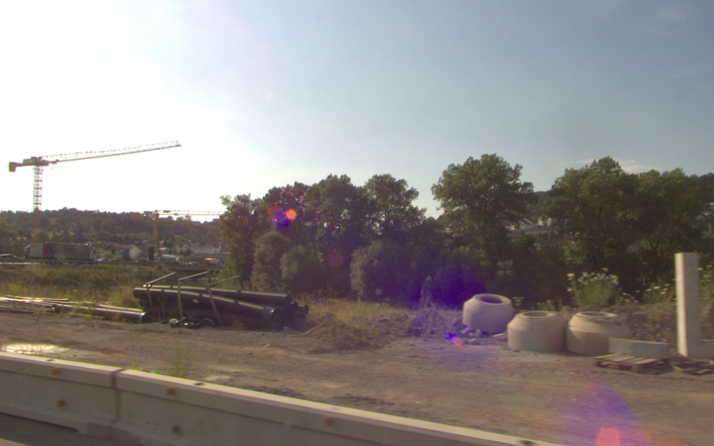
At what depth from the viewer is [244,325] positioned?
14240mm

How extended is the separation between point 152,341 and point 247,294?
369 centimetres

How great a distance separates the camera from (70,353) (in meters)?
9.82

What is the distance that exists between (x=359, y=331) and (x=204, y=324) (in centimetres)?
572

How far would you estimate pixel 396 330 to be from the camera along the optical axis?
13.0m

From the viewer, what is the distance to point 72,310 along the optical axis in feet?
59.8

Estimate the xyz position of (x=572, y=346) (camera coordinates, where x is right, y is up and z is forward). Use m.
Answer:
(4.44, -2.43, 10.12)

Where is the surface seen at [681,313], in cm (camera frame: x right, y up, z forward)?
(602, -161, 911)

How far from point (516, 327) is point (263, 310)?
676cm

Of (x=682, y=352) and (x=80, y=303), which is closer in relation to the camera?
(x=682, y=352)

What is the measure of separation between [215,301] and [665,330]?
38.2 feet

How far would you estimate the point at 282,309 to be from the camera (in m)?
13.9

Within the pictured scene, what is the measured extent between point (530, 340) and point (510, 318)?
181 centimetres

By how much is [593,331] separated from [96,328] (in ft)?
41.1

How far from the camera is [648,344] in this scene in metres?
10.3

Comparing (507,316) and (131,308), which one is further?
(131,308)

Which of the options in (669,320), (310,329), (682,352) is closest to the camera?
(682,352)

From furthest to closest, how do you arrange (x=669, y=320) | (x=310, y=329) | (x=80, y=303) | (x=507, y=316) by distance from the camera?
(x=80, y=303) → (x=310, y=329) → (x=507, y=316) → (x=669, y=320)

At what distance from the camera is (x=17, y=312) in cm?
1826

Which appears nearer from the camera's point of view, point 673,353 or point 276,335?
point 673,353

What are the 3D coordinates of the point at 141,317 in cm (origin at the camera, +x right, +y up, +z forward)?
(-676, -287, 1563)

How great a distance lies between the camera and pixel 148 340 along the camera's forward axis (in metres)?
11.7

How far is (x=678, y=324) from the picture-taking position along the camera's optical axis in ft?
34.4
